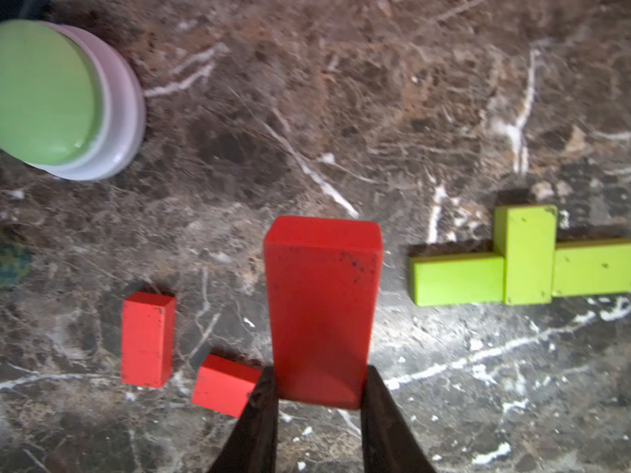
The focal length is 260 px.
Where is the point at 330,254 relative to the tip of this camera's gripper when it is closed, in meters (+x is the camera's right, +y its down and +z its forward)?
(0.002, -0.044, -0.032)

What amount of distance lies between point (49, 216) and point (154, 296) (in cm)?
9.2

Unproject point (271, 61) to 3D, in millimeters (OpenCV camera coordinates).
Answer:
(-28, -106, 168)

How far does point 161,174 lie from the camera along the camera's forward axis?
0.601 feet

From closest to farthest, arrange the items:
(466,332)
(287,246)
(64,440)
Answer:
(287,246), (466,332), (64,440)

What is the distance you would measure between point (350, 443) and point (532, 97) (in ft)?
0.877

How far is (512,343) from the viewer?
194 mm

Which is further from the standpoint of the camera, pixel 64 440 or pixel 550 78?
pixel 64 440

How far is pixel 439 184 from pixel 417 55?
0.078m

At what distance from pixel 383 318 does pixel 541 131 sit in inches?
6.18

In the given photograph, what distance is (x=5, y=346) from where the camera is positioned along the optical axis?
0.697ft

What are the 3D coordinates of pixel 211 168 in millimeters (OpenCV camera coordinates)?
(-71, -44, 181)

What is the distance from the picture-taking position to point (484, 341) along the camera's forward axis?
0.195m

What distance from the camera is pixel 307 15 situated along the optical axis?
0.533 ft

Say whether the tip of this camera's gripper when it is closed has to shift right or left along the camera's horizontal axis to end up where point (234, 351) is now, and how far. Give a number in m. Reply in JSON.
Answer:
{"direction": "left", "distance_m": 0.063}

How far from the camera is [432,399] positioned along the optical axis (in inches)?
8.05

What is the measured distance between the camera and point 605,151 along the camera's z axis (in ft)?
0.553

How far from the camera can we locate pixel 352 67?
0.546 ft

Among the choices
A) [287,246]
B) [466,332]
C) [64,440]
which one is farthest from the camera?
[64,440]

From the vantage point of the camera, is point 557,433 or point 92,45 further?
point 557,433

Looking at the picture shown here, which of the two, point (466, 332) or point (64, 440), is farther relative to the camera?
point (64, 440)

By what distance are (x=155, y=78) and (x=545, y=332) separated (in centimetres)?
31.8

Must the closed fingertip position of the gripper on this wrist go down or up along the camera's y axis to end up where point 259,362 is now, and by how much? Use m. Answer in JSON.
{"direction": "down", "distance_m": 0.042}

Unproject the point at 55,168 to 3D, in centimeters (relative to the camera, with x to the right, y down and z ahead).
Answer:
(-15.7, -3.8, 16.1)

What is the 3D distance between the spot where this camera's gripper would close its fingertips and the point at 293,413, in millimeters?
143

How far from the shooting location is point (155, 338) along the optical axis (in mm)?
189

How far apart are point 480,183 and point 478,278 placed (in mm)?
59
